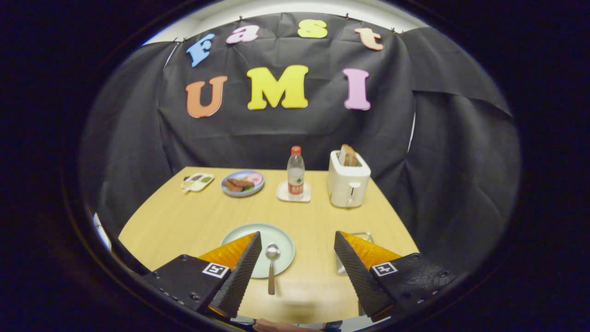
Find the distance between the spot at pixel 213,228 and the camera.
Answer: roughly 39.1 cm
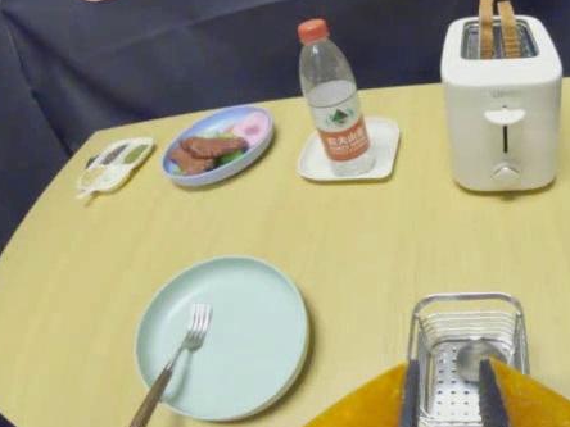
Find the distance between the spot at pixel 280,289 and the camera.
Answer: roughly 42.0 cm
